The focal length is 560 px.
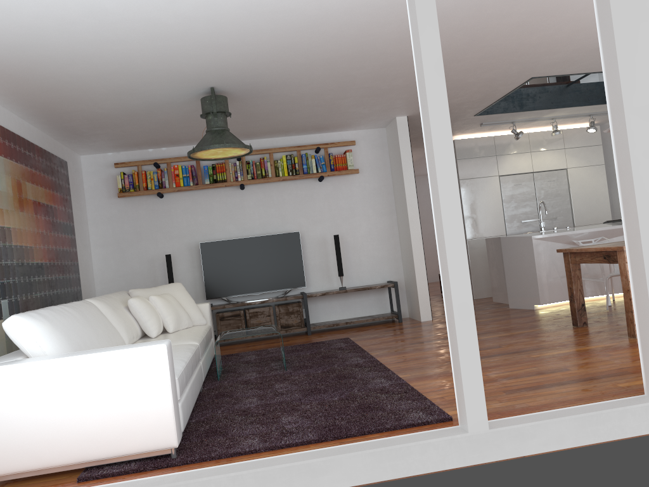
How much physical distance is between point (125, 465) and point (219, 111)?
10.0 ft

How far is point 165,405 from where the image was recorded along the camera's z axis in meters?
2.83

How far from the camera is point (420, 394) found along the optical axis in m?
3.48

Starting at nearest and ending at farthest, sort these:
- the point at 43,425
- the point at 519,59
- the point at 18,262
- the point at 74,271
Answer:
1. the point at 43,425
2. the point at 18,262
3. the point at 519,59
4. the point at 74,271

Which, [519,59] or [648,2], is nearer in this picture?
[648,2]

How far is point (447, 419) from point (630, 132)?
5.38 feet

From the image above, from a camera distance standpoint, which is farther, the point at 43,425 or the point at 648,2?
the point at 43,425

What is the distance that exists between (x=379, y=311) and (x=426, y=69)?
17.3ft

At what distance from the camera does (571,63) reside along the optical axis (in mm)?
5461

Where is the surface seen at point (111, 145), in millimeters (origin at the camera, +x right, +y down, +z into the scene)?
(-2481, -1143, 6559)

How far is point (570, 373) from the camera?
3.61 meters

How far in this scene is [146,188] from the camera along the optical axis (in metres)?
6.79

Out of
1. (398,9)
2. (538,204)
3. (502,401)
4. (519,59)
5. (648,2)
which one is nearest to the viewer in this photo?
(648,2)

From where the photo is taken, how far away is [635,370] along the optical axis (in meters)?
3.50

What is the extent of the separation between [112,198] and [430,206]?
26.6 feet

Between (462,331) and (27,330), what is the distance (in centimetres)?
225

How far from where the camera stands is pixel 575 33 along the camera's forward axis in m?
4.63

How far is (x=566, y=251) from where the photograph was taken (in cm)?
518

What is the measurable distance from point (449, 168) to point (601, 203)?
24.8 ft

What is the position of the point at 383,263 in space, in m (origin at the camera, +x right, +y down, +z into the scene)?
(0.76, 0.26, 7.33)

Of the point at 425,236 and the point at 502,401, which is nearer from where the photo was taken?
the point at 502,401

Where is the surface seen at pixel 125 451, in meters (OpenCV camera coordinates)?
(-0.99, 1.04, 2.79)

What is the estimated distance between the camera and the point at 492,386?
139 inches
